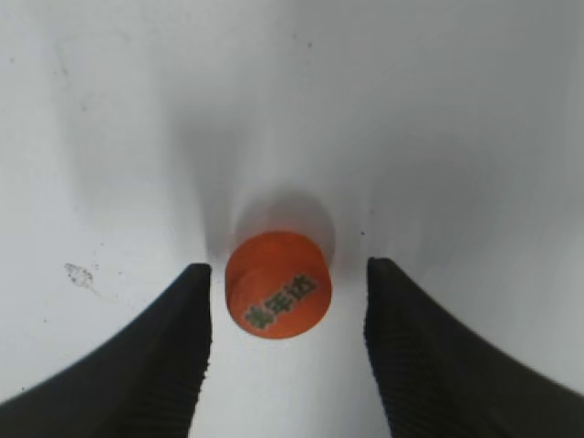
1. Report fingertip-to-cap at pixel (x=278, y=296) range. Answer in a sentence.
The cap at pixel (x=278, y=296) is 0.009m away.
